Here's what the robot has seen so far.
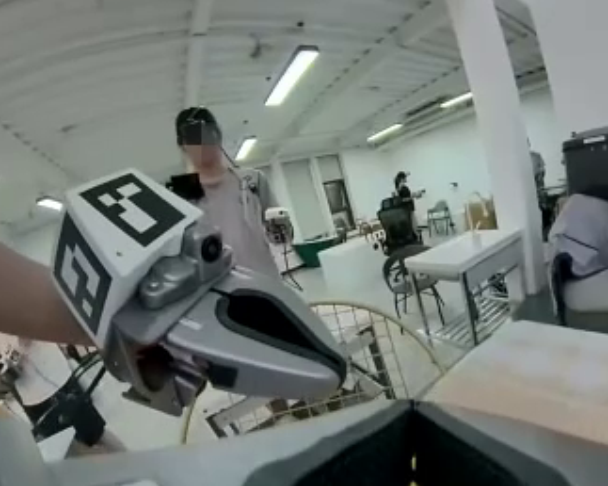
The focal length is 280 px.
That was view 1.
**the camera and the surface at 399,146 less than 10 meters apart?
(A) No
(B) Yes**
(B) Yes

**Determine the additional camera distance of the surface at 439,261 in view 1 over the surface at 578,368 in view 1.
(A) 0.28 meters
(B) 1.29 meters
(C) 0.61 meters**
(B) 1.29 meters

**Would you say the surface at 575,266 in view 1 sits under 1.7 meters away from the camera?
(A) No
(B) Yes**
(B) Yes

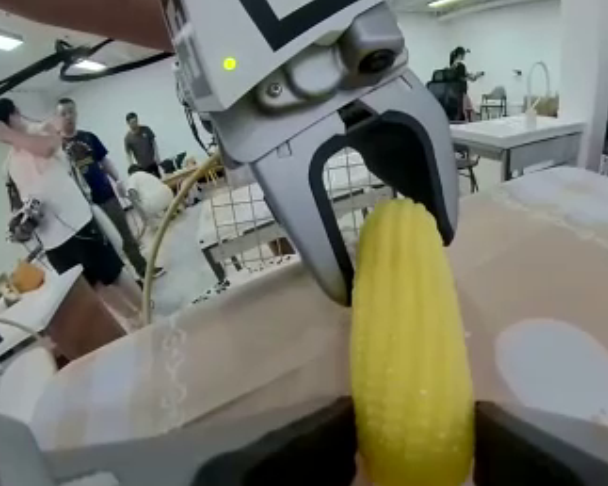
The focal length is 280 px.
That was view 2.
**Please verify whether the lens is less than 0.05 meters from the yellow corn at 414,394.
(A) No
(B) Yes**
(A) No

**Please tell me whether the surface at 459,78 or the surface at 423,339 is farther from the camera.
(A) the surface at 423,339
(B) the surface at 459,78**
(B) the surface at 459,78

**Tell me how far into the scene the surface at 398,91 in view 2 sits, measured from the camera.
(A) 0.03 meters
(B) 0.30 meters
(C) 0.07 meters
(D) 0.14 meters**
(D) 0.14 meters

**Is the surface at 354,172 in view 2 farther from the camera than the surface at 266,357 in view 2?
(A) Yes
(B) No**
(A) Yes

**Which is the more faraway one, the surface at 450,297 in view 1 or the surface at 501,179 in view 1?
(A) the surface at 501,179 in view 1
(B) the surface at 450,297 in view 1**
(B) the surface at 450,297 in view 1

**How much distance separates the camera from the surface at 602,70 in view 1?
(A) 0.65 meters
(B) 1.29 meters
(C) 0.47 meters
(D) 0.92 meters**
(B) 1.29 meters

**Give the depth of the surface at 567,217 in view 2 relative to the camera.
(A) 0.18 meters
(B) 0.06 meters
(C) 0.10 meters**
(A) 0.18 meters

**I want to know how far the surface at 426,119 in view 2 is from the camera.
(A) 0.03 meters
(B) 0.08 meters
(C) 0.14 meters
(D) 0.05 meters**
(C) 0.14 meters

